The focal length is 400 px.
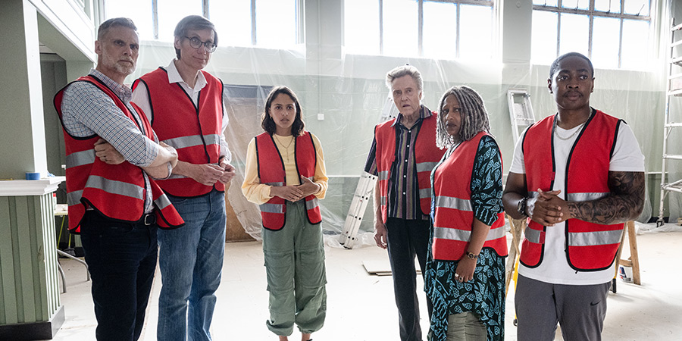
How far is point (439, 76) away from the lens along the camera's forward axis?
575cm

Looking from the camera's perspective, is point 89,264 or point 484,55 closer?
point 89,264

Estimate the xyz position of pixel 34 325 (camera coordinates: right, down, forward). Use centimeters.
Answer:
(-192, 97, 250)

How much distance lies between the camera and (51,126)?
4727 mm

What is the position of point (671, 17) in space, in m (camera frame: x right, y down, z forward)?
(5.39, -2.50, 6.50)

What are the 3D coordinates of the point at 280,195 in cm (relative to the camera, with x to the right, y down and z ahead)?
(-31, 13, 205)

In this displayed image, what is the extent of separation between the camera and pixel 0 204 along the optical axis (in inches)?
95.0

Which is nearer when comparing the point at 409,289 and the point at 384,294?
the point at 409,289

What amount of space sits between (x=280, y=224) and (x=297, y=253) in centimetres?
19

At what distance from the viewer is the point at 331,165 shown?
17.8 feet

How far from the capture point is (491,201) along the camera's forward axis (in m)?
1.46

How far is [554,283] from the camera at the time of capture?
1.35m

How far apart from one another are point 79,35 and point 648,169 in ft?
27.0

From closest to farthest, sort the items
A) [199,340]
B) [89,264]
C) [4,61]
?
[89,264]
[199,340]
[4,61]

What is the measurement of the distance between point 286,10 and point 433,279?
4775 mm

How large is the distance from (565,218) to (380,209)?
102cm

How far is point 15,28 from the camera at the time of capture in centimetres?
236

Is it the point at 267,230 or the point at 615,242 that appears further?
the point at 267,230

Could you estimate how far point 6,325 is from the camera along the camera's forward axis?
8.01 ft

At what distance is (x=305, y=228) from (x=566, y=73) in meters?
1.39

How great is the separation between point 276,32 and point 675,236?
6.25 meters

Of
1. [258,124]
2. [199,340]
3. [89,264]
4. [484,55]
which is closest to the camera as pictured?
[89,264]

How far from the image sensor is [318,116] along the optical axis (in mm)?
5312
